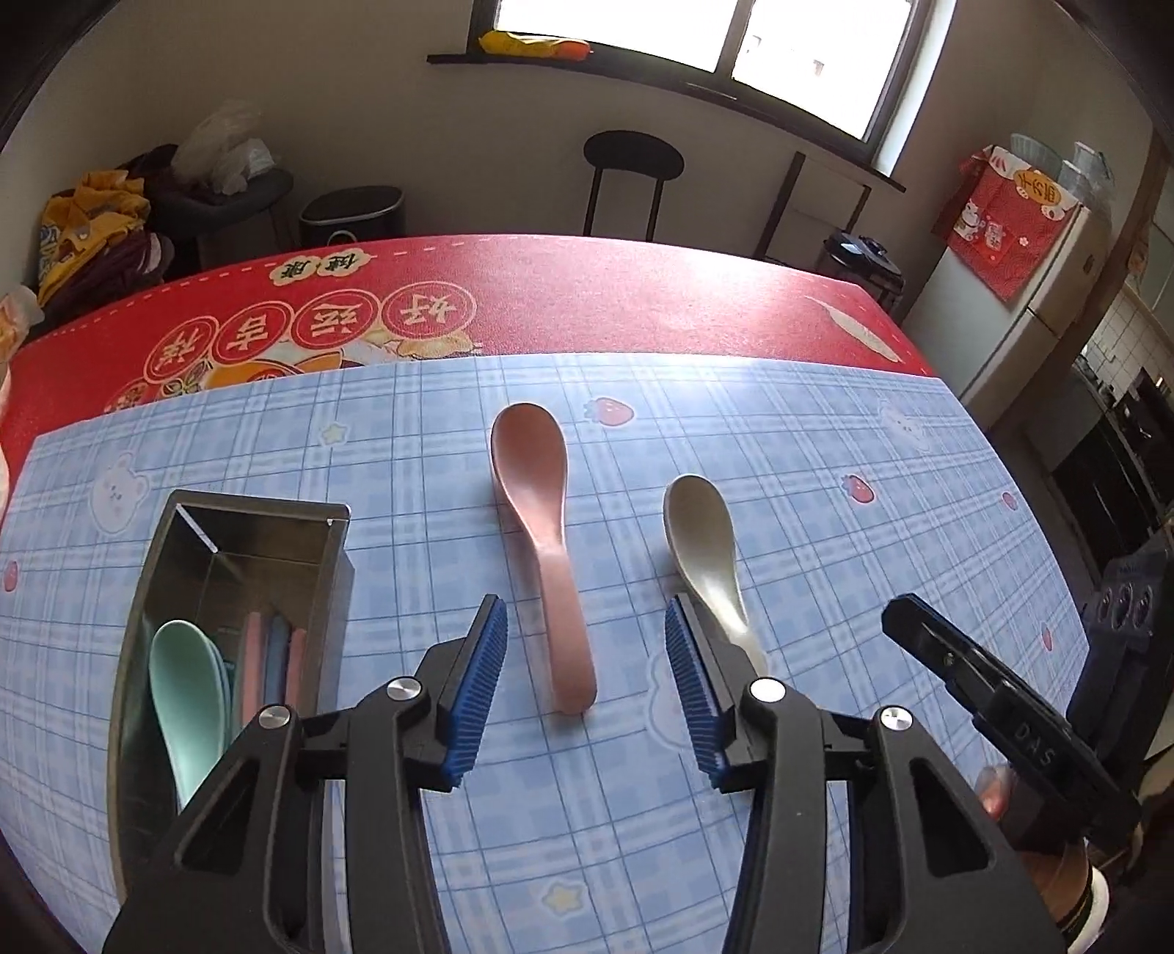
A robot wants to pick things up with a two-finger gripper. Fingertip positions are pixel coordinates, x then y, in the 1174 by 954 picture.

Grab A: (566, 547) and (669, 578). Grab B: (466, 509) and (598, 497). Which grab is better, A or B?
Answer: B

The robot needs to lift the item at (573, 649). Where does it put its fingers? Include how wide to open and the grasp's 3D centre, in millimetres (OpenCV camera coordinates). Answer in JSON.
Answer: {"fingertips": [[500, 556], [587, 543]], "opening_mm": 40, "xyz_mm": [-17, 28, 201]}

